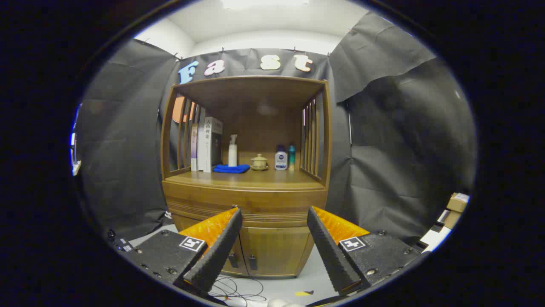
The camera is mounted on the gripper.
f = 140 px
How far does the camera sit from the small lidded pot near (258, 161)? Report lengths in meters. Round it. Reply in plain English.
It's roughly 0.64 m from the lens.
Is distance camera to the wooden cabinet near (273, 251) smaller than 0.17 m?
No.
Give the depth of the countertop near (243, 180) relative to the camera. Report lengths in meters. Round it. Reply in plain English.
It's roughly 0.46 m from the lens.
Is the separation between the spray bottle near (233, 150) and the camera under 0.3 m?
No.
